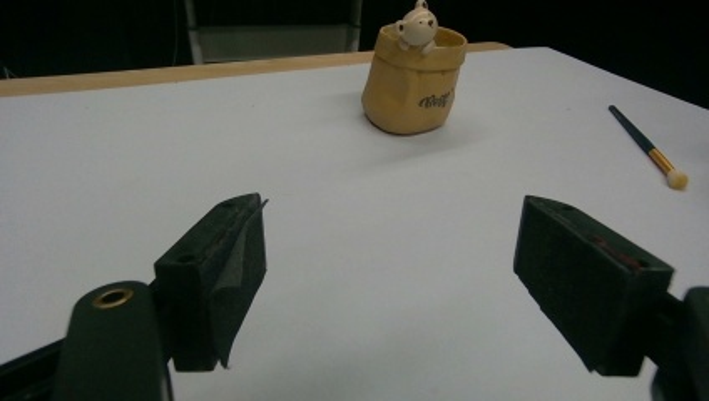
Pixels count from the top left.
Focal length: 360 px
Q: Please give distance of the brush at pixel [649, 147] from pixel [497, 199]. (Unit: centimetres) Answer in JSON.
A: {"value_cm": 20.3}
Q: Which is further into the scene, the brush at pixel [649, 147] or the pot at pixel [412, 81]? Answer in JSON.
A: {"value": "brush"}
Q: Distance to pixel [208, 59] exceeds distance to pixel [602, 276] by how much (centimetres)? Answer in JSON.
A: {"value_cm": 150.2}
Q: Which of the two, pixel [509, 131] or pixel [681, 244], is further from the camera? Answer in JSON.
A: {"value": "pixel [509, 131]"}
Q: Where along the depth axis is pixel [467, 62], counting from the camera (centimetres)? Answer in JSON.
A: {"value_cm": 51.5}
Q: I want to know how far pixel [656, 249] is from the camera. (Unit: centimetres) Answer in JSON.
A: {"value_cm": 24.5}
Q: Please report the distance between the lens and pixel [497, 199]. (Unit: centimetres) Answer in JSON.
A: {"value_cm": 27.1}
